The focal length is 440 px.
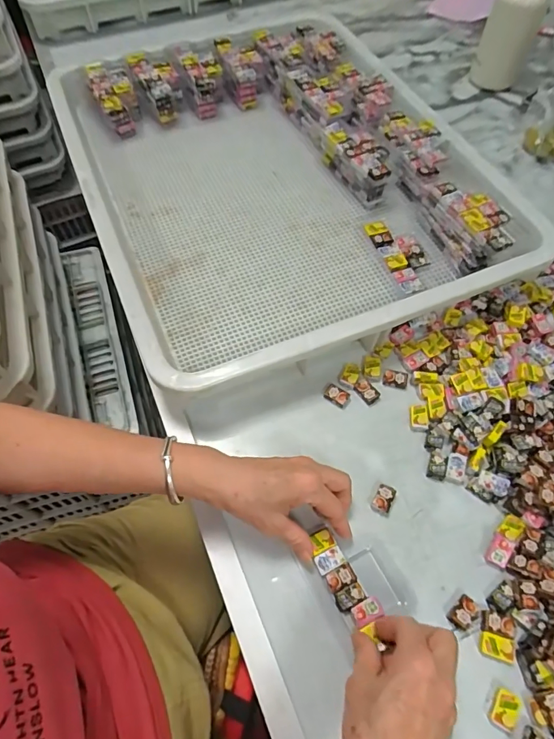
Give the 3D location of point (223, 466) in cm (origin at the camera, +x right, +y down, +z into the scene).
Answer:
(-4.5, 8.2, 35.7)

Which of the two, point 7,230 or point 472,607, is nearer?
point 472,607

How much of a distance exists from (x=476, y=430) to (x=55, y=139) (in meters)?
0.957

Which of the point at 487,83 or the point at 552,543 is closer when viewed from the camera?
the point at 552,543

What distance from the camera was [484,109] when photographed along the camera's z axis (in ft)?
2.592

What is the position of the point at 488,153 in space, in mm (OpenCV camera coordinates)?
(327, -330, 732)

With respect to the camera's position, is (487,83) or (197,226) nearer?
(197,226)

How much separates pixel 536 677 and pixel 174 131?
2.552ft

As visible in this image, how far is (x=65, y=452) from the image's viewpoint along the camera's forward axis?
0.336 meters

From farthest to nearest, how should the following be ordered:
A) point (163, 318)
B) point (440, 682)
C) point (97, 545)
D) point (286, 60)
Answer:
point (286, 60) > point (163, 318) > point (97, 545) > point (440, 682)

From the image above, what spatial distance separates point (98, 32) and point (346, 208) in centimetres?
64.1

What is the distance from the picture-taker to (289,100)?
2.292 ft

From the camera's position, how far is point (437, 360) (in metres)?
0.506

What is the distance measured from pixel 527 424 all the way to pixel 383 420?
0.138 m

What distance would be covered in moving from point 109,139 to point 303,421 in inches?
20.76

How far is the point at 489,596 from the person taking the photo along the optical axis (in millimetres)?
381

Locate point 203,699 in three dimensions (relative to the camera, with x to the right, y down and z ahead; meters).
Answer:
(-0.068, 0.301, 0.377)

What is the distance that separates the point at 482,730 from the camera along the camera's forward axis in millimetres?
330

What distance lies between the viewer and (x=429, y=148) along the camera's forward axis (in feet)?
1.990

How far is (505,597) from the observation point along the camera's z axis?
0.375 m

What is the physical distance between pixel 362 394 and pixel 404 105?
436mm

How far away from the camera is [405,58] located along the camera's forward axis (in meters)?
0.884

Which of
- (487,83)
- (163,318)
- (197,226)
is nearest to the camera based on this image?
(163,318)
